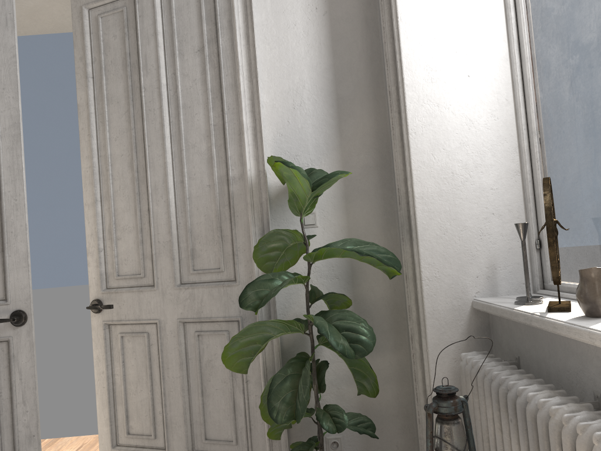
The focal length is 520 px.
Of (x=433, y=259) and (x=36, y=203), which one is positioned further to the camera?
(x=36, y=203)

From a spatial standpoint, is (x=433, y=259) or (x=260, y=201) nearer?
(x=433, y=259)

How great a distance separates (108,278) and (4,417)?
819 mm

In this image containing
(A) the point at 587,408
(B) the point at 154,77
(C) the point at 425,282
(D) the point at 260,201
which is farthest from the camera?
(B) the point at 154,77

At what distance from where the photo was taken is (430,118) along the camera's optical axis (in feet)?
7.16

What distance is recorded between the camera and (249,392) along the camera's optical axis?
2518 mm

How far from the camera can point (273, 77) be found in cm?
255

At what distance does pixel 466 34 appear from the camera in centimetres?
220

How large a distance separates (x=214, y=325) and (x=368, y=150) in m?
1.16

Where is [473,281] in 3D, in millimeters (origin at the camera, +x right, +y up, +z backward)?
(717, -213, -2153)

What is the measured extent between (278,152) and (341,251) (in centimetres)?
71

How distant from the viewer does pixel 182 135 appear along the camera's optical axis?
2.69 m

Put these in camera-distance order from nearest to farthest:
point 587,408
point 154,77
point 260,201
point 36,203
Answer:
point 587,408
point 260,201
point 154,77
point 36,203

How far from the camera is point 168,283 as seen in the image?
2702 millimetres

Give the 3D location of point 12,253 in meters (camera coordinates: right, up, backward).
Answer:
(-1.39, -0.11, -2.51)

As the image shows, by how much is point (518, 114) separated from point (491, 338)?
3.07 ft

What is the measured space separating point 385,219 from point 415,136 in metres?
0.49

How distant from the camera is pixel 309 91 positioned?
2.55 meters

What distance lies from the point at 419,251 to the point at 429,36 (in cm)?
91

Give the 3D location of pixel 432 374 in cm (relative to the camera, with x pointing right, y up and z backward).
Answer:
(54, -59, -213)

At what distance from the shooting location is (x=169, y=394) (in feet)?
8.84

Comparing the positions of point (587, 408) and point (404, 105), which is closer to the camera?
point (587, 408)

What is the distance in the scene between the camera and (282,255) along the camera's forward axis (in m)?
2.36
